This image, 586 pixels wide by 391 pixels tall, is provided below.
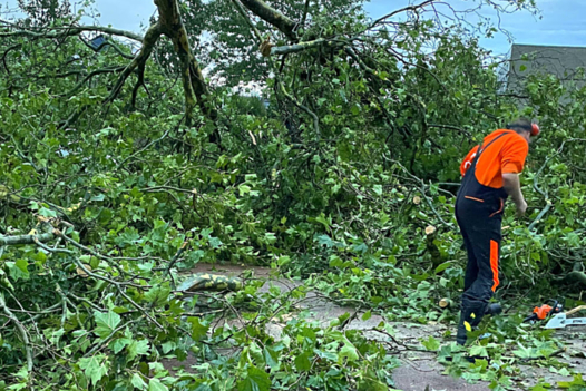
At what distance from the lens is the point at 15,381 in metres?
4.15

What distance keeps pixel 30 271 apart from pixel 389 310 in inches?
147

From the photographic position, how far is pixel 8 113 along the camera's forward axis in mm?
7894

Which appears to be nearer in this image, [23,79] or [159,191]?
[159,191]

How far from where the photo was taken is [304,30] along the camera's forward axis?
9940 mm

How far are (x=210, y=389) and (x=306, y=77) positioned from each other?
6018 millimetres

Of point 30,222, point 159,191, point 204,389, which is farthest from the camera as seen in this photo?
point 159,191

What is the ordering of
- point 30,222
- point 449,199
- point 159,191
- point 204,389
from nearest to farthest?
point 204,389, point 30,222, point 159,191, point 449,199

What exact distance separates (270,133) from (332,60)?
49.9 inches

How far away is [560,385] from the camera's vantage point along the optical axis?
5268 millimetres

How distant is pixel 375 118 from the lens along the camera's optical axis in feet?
33.1

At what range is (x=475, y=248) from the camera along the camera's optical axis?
20.9 feet

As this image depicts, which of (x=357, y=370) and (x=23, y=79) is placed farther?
(x=23, y=79)

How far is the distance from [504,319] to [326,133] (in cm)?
353

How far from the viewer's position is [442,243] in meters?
8.00

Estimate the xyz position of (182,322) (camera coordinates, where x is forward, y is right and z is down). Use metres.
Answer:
(5.10, -0.74, 0.84)

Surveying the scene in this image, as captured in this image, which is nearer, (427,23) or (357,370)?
(357,370)

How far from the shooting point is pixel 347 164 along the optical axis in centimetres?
893

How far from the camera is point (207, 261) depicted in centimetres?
809

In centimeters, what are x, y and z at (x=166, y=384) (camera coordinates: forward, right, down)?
(451, -74, 111)

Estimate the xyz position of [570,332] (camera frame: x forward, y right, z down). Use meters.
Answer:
(6.99, 2.47, 1.22)

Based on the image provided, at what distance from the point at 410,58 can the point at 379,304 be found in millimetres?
3893

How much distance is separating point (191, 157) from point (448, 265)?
3.32 m
